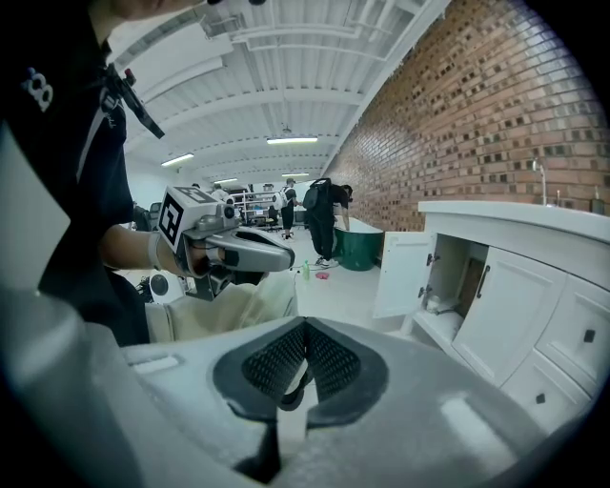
Question: Camera-wise, point (369, 257) or point (198, 177), which is closer?
Answer: Point (369, 257).

Question: Farther one, point (433, 197) or the open door near (406, 274)?
Answer: Point (433, 197).

Question: Which one is more distant from the lens: point (373, 271) or point (405, 148)?
Answer: Point (373, 271).

Question: Estimate depth: point (398, 223). In m, please.
Answer: 1.46 m.

Question: Give me the depth of point (386, 168). In m, please.
Answer: 1.57 m.

